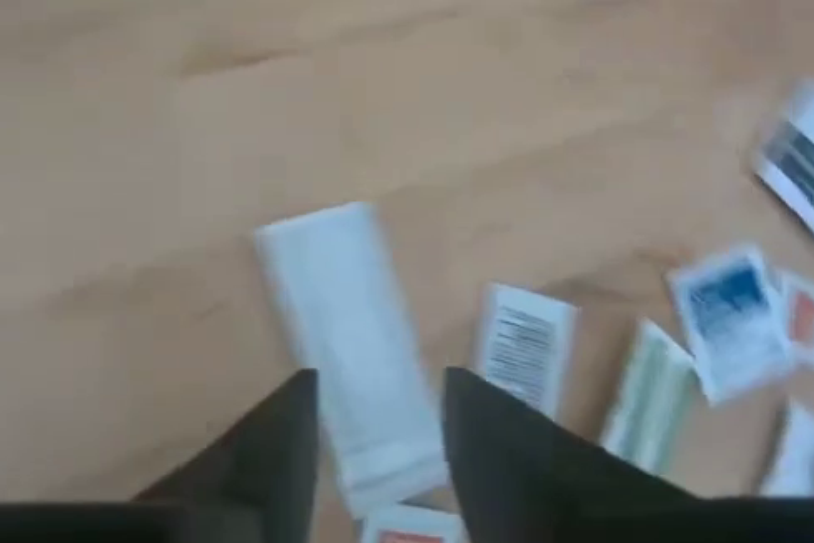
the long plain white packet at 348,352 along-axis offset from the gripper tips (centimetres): 4
